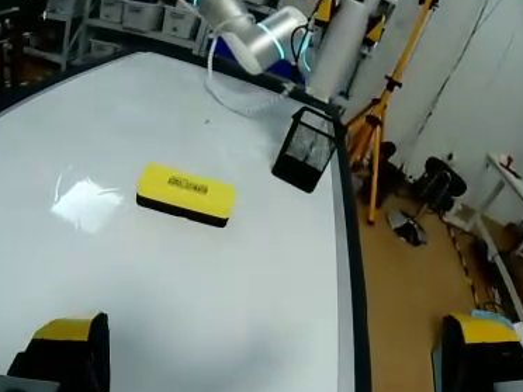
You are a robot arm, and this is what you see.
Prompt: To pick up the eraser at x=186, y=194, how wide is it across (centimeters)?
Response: roughly 4.6 centimeters

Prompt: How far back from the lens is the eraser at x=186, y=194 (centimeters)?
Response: Around 31.2 centimeters.

